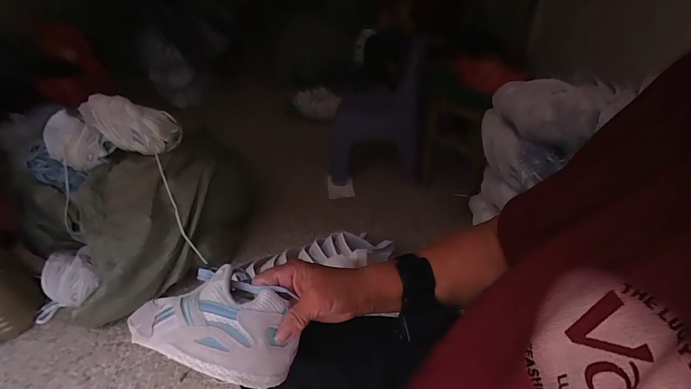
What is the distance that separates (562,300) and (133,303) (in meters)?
1.077

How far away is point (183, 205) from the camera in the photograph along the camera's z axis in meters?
1.026

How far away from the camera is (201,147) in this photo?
1245 mm

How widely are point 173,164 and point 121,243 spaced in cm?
28.0

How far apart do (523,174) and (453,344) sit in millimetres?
747

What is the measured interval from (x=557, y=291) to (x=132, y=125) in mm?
1193

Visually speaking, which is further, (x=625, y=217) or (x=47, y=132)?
(x=47, y=132)

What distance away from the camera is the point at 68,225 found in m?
1.062

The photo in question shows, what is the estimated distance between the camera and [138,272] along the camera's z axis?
0.938 metres

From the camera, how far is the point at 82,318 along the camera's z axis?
2.863 ft

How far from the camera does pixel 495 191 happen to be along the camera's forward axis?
1.019 m

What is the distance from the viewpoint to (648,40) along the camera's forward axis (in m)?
0.761

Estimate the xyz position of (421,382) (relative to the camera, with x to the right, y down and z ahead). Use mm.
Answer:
(74, 183, 321)

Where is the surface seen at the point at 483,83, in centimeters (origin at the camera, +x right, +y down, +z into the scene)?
(56.3, -45.3, 134.2)

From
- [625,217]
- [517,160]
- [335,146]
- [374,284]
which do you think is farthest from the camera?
[335,146]

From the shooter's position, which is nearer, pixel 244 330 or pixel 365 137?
pixel 244 330

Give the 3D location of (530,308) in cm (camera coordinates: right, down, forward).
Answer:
(13.4, 8.2, 23.7)

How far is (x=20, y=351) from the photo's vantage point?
2.966 feet

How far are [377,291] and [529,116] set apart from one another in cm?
74.2

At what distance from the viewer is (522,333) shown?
236 millimetres

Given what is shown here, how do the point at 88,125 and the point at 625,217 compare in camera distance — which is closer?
the point at 625,217

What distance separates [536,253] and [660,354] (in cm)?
8.9

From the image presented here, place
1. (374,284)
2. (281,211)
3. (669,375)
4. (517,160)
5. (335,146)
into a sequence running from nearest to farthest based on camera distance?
(669,375) → (374,284) → (517,160) → (281,211) → (335,146)
